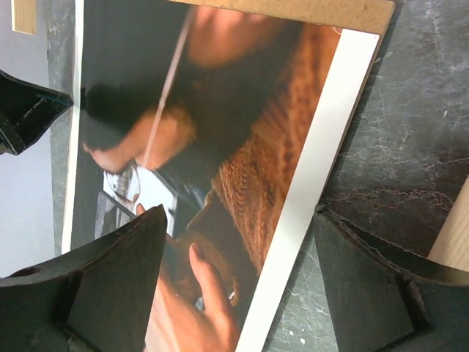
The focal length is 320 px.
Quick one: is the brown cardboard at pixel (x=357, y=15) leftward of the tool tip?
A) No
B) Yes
A
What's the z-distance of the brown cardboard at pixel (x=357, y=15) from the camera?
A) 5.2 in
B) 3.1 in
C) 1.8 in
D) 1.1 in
A
